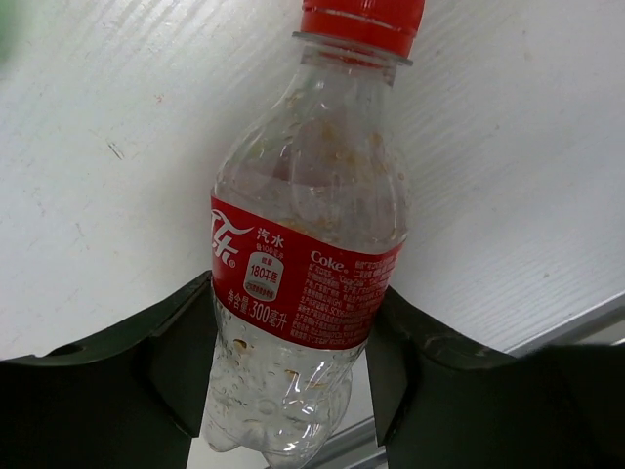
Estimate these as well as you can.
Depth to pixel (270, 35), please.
118 millimeters.
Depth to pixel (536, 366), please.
39 millimeters.
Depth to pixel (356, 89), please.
101 millimeters.
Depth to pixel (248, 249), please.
103 millimeters.
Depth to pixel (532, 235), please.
165 millimeters.
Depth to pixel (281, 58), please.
122 millimeters.
